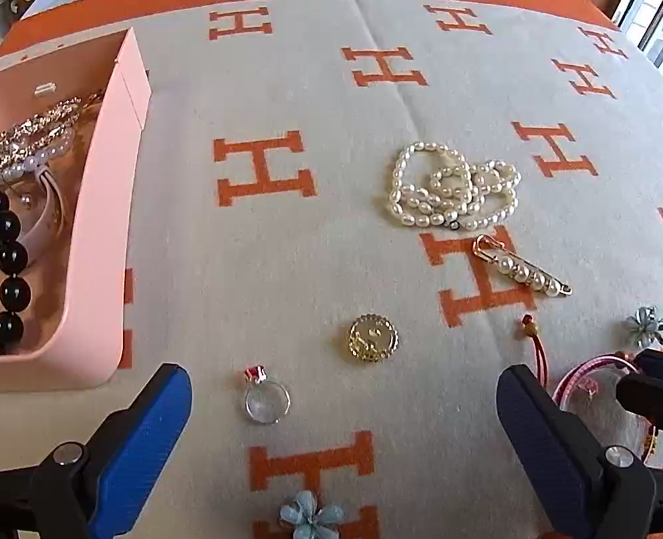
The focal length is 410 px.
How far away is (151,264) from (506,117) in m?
0.215

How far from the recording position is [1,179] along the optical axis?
0.510 feet

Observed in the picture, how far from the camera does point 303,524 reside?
0.378ft

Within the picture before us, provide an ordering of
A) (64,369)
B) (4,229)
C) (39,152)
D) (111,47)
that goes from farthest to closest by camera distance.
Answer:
(111,47) > (39,152) > (4,229) > (64,369)

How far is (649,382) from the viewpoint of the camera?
0.125 m

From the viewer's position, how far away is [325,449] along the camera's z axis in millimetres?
139

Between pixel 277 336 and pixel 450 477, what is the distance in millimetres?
86

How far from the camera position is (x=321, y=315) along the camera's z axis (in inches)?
6.39

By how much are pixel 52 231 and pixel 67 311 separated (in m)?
0.078

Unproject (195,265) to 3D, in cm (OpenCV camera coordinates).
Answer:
(-5.8, -0.1, 16.9)

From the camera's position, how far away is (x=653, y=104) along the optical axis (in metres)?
0.260

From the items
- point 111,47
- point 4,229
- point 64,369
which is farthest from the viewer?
point 111,47

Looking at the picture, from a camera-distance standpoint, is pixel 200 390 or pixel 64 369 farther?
pixel 200 390

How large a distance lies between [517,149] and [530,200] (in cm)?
3.7

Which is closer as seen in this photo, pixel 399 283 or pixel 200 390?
pixel 200 390

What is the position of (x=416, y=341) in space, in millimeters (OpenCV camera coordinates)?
(34, 29, 159)

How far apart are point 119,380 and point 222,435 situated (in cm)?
4.8

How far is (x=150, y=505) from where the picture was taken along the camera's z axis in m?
0.124

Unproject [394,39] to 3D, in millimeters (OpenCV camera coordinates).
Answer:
(44, -161, 254)

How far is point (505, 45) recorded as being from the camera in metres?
0.266

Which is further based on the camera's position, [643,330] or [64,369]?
[643,330]

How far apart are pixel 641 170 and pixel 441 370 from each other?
8.25 inches

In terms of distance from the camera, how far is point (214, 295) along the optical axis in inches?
6.43
